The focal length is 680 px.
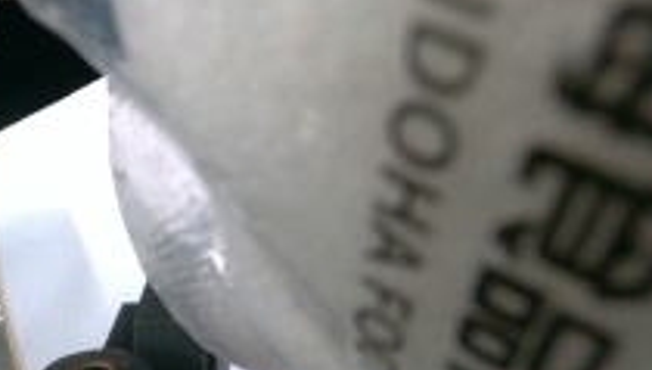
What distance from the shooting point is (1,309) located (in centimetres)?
28.5

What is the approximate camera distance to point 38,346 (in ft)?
0.858

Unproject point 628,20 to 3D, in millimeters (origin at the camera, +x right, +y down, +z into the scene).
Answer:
(19, -10, 44)

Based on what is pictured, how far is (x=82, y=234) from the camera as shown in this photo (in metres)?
0.300

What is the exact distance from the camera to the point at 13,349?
0.878ft

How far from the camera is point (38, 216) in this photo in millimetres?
316

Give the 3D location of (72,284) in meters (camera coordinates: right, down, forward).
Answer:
(-0.109, 0.043, 0.281)

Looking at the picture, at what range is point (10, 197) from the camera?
32.9 cm

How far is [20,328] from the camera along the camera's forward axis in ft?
0.888

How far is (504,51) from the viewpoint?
4.4cm

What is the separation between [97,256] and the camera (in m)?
0.289

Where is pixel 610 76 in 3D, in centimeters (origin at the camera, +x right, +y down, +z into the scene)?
(1.8, -0.7, 4.6)
